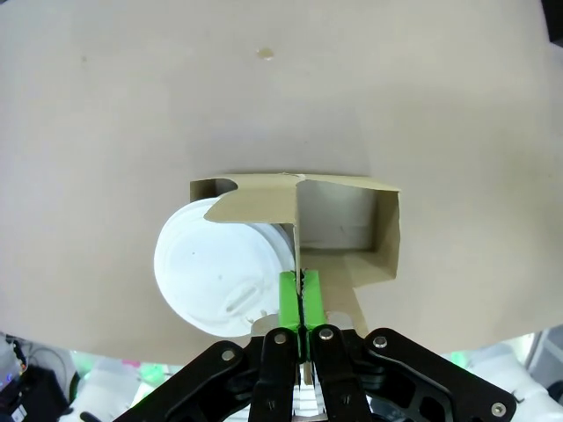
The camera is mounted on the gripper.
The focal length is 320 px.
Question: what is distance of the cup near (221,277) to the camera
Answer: 0.182 m

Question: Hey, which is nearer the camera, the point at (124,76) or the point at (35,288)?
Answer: the point at (124,76)

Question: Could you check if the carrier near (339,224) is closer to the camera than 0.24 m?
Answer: nope

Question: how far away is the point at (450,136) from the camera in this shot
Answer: 0.345 m

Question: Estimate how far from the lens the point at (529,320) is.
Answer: 0.392 m

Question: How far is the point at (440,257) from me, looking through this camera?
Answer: 0.372 m

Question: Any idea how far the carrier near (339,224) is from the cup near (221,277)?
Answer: 0.211 m

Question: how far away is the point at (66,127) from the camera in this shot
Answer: 0.348 m

